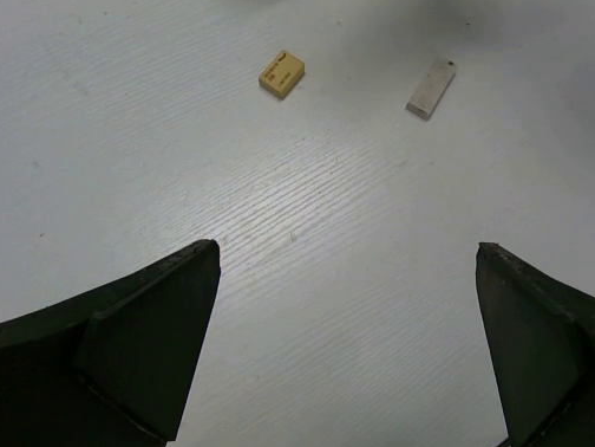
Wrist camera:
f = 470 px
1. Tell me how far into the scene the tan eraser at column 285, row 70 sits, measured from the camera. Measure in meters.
0.363 meters
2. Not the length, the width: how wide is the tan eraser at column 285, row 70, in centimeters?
3.4 centimeters
